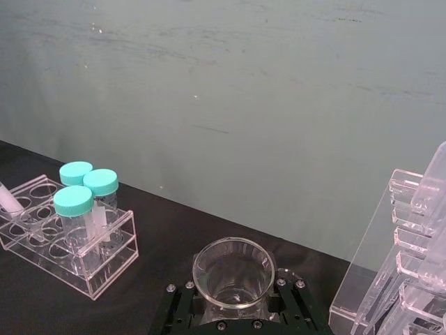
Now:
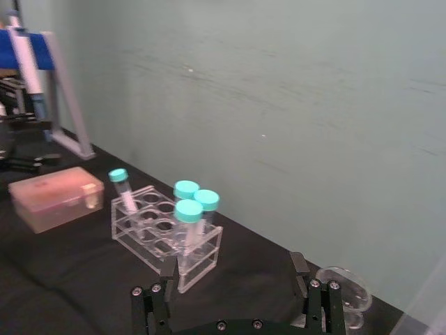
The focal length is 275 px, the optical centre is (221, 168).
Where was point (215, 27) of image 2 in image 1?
out of view
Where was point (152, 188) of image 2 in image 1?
[45, 178]
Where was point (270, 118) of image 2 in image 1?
[198, 76]
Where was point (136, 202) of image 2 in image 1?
[22, 199]
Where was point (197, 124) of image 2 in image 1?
[122, 94]
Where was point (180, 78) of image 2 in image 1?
[91, 42]
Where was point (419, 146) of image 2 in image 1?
[354, 83]
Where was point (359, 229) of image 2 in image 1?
[307, 180]
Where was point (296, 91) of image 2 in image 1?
[221, 39]
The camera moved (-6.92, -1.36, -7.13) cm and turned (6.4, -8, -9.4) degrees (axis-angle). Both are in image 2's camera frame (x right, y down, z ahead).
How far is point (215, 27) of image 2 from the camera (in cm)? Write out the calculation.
Match in image 1: out of view, so can't triangulate
Depth by eye ≈ 84.1 cm
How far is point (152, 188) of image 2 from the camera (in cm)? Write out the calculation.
Match in image 1: (45, 178)
Lens distortion: small
Corrected for the turn = (45, 178) rotated by (-6.4, 8, 9.4) degrees = (92, 183)
Shift in x = 92 - 152 = -60 px
Pixels from centre = 92 - 221 = -129 px
Depth = (focal length · move right - pixels from centre · move ahead) / shift = (275 · (-6.92) - (-129) · (-7.13)) / (-60) = (-1903 - 919.77) / (-60) = -2822.77 / (-60) = 47.0 cm
